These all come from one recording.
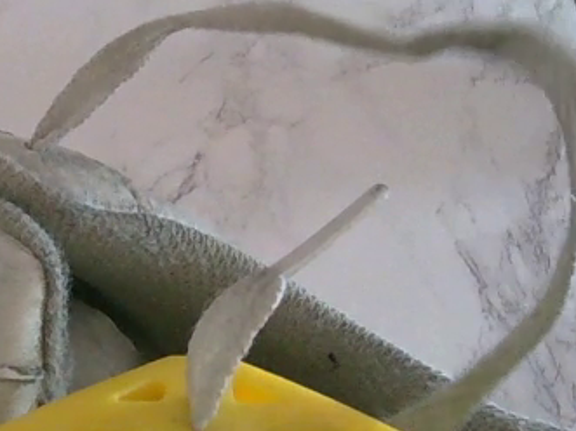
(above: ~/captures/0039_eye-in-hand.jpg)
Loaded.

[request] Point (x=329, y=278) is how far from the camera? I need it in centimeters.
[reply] 24.4
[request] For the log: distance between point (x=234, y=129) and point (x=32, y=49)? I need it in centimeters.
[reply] 8.1
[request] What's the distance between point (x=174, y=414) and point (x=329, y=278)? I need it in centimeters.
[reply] 17.1
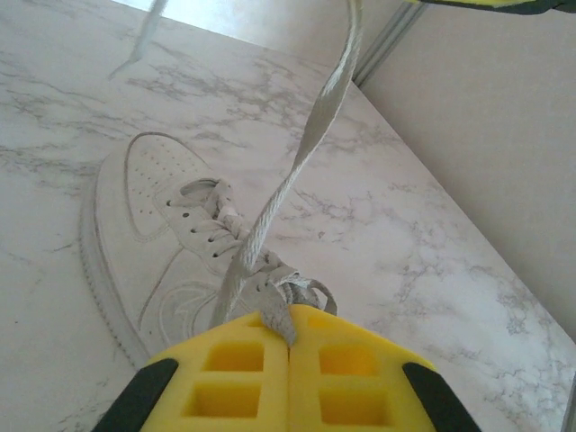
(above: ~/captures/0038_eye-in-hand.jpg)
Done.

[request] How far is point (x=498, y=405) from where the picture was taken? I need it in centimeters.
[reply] 36.7
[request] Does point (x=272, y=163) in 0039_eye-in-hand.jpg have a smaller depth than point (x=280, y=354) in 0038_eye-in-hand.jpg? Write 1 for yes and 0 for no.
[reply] 0
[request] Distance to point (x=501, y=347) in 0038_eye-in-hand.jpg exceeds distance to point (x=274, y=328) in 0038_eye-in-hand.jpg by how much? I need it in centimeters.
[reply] 36.4
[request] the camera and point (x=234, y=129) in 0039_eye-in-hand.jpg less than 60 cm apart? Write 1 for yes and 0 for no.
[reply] 1
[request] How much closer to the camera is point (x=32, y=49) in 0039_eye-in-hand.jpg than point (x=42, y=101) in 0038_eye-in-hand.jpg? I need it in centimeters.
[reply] 5.3
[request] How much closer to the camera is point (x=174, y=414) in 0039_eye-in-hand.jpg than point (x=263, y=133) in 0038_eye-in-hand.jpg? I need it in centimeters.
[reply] 37.7
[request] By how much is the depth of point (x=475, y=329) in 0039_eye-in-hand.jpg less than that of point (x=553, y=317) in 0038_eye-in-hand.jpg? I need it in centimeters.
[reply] 37.3
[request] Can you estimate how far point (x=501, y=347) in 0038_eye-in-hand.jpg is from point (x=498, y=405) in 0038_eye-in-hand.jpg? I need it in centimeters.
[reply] 9.5
